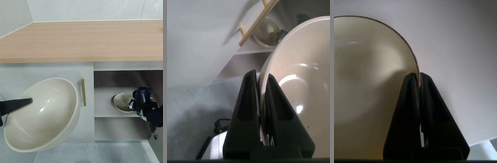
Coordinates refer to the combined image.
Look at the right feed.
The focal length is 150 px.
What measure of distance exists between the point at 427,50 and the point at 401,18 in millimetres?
43

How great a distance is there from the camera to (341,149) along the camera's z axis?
0.128m

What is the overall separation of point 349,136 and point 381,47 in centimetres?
8.8

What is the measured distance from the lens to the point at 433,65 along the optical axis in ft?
0.451

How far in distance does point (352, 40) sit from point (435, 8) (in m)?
0.089

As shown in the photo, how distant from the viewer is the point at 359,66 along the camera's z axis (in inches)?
5.66

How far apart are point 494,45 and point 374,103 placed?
0.122 m

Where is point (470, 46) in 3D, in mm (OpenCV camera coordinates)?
(51, -33, 140)

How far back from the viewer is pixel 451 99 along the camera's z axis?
0.430 ft

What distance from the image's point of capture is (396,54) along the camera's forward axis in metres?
0.139

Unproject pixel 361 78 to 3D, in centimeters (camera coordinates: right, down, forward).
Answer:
(-5.3, -0.3, 14.2)

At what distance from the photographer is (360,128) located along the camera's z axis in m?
0.133

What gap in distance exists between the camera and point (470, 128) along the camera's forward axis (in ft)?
0.413

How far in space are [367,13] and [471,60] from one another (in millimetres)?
116

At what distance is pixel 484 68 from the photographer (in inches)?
5.31

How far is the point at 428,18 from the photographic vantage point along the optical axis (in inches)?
5.82

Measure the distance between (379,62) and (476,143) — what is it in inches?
4.36

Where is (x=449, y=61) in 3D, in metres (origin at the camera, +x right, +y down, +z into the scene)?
(0.031, -0.018, 0.138)
